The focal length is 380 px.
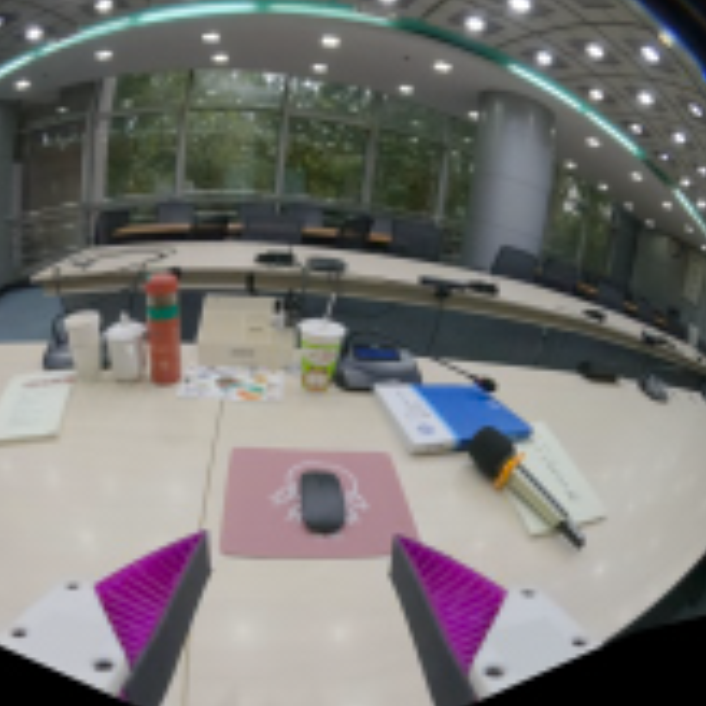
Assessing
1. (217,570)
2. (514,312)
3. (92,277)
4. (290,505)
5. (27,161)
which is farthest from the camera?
(27,161)

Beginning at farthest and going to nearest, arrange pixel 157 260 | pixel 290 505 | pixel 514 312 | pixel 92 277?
pixel 514 312
pixel 157 260
pixel 92 277
pixel 290 505

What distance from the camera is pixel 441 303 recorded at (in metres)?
2.048

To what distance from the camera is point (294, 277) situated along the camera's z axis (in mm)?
1811

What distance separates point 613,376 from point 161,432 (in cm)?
151.5

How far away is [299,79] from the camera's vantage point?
13.901ft

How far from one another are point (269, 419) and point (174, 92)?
5.371 metres

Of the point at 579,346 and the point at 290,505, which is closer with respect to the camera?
the point at 290,505

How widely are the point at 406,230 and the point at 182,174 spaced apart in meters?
3.195

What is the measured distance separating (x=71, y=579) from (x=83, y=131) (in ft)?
18.815

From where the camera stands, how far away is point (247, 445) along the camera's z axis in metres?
0.577

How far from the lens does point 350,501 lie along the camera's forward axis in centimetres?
50.3

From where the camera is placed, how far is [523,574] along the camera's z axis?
411mm

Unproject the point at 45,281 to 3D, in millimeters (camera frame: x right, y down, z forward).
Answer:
(-1630, -456, 1509)

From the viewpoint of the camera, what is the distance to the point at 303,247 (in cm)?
258.0

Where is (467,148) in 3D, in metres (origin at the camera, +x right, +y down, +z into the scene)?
(1.965, -3.391, 5.319)

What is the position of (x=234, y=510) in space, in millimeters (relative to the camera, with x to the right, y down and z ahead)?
(-153, 205, 448)

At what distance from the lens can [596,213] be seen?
638.0 cm

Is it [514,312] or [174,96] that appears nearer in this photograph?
[514,312]

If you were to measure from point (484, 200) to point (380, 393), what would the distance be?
13.185 feet

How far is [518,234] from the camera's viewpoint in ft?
12.734

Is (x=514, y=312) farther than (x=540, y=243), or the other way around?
(x=540, y=243)

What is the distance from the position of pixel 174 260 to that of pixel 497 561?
195.7cm
